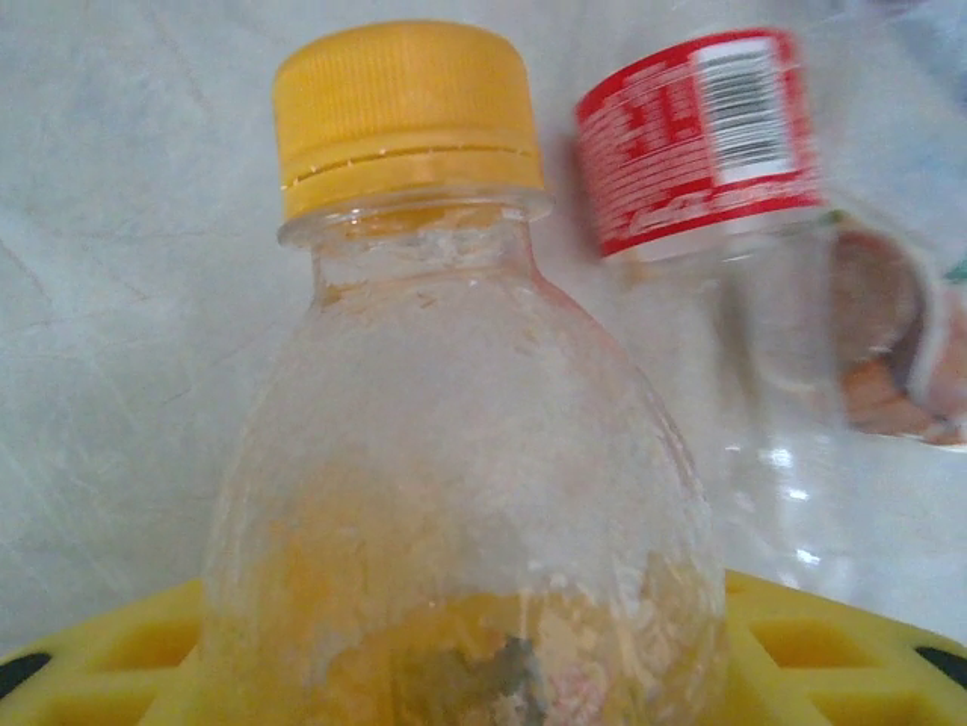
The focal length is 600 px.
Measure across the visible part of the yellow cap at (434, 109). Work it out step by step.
True span ~ 3.2 cm
Endpoints: (277, 128), (530, 99)
Apparent span = sqrt((530 - 277)**2 + (128 - 99)**2) = 255 px
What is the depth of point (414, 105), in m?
0.07
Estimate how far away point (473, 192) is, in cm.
7.0
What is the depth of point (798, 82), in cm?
14.8
